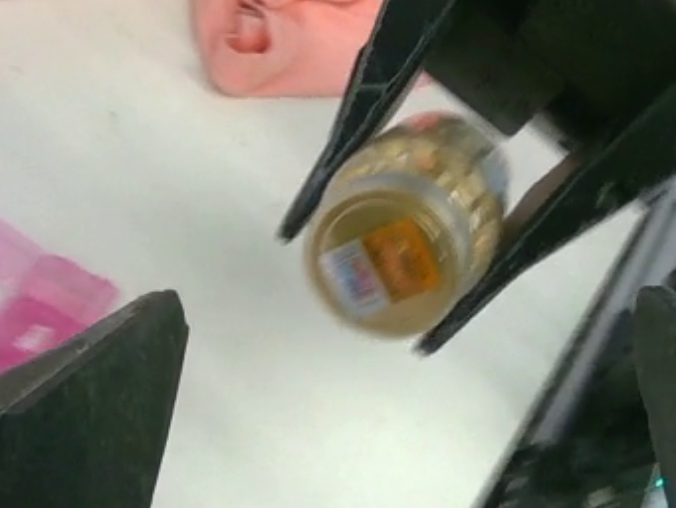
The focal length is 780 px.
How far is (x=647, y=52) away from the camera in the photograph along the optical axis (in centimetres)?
19.0

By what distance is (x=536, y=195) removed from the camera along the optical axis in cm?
22.9

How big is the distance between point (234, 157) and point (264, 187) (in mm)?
27

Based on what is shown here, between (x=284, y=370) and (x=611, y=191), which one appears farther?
(x=284, y=370)

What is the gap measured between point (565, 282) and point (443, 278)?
0.432 meters

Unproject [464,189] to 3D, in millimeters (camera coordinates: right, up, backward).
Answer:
(33, 17, -200)

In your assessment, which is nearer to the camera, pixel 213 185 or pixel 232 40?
pixel 213 185

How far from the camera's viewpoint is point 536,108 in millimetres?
240

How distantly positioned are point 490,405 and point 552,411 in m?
0.046

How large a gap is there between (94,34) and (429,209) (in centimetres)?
39.1

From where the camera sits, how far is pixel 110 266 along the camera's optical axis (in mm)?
416

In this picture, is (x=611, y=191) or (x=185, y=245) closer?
(x=611, y=191)

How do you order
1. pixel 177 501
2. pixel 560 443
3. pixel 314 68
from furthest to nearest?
pixel 314 68 → pixel 560 443 → pixel 177 501

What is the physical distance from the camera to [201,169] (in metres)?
0.481

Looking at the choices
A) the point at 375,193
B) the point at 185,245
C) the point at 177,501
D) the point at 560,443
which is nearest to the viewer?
the point at 375,193

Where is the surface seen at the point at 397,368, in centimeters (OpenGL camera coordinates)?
(3.6, -6.7, -46.4)

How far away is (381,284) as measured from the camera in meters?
0.186

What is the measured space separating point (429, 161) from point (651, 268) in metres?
0.513

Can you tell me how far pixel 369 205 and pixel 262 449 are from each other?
0.247 m

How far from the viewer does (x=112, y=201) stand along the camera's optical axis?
43.9cm

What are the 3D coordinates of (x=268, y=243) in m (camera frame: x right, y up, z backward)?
(-0.041, 0.007, -0.473)

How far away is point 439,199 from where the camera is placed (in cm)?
18.4

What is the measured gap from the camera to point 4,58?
46.1 cm
